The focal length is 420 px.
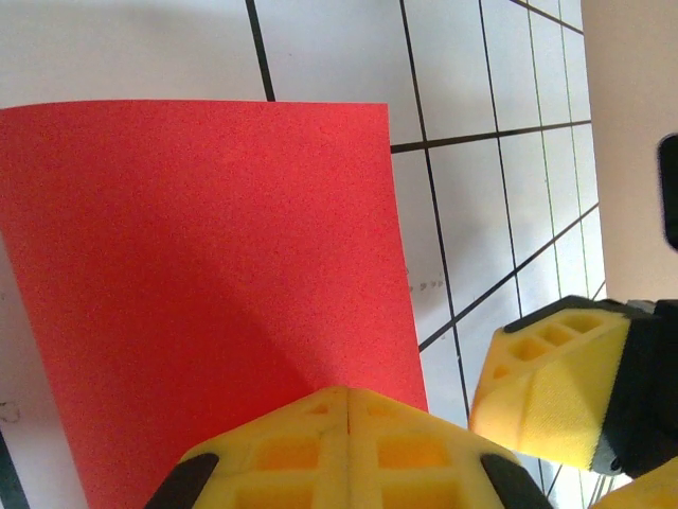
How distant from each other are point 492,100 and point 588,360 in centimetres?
21.1

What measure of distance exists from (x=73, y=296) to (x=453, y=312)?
19.6 cm

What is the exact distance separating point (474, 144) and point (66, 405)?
0.817ft

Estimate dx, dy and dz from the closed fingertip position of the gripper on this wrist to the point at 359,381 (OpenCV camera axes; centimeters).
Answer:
(0.7, 1.0, 5.4)

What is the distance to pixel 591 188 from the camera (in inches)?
19.32

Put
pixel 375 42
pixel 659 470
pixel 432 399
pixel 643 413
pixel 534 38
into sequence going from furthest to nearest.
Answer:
pixel 534 38 → pixel 432 399 → pixel 375 42 → pixel 643 413 → pixel 659 470

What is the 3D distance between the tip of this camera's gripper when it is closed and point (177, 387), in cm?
4.4

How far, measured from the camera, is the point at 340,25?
6.91 inches

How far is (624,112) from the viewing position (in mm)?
518

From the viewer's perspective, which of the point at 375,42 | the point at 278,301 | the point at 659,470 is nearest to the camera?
the point at 659,470

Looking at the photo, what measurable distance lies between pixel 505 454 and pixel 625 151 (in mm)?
597

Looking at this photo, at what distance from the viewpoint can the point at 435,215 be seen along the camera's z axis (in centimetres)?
22.9

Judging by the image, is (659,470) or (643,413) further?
(643,413)

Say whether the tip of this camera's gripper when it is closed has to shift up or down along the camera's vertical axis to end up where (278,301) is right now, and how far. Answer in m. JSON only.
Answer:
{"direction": "up", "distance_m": 0.021}

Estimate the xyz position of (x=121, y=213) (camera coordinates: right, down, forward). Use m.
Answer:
(-0.049, -0.010, 0.095)

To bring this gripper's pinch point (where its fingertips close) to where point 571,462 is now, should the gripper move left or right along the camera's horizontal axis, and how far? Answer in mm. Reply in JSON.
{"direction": "right", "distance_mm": 80}

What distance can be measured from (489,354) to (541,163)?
0.916ft

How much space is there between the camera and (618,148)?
531 mm

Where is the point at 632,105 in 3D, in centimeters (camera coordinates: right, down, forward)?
(36.5, -18.7, 51.1)

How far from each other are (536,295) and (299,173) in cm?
28.5

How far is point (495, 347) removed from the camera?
0.466 feet

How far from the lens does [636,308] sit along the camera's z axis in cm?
15.4

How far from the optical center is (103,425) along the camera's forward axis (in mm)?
98

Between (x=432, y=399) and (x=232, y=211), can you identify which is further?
(x=432, y=399)

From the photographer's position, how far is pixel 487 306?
0.274 metres

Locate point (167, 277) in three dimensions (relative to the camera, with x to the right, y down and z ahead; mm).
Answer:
(-42, 5, 103)
